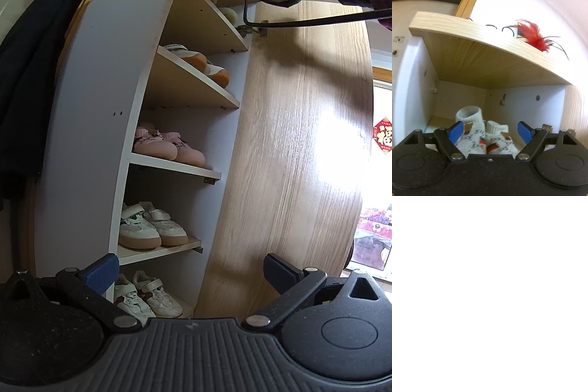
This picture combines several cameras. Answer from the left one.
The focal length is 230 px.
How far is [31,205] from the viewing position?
55.1cm

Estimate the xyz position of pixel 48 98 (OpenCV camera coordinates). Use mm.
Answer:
(-395, -265, 472)

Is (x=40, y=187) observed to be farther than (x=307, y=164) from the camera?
Yes

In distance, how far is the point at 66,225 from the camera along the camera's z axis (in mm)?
382

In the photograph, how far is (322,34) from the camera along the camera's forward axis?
34.6cm

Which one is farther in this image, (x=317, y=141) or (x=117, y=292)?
(x=117, y=292)

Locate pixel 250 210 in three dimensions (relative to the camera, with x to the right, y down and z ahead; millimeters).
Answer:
(113, 30, 459)

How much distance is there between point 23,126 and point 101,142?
0.309m

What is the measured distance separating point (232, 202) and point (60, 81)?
55.1 cm

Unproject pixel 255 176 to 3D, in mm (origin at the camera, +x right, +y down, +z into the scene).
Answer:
(123, -40, 454)

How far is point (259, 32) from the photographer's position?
1.414 ft

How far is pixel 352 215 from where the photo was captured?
346 millimetres

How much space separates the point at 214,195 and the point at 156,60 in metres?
0.314

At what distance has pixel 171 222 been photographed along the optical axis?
48.1 centimetres

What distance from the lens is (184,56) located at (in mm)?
336

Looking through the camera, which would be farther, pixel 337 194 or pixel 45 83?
pixel 45 83

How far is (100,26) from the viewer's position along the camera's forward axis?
365 millimetres

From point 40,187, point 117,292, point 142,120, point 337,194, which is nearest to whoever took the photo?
point 337,194

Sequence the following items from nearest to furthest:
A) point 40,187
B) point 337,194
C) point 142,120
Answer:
point 337,194, point 40,187, point 142,120

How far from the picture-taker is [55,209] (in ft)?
1.402

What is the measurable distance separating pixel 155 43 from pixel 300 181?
13.71 inches

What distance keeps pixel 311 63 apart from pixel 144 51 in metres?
0.346

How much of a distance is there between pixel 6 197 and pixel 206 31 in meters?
0.739
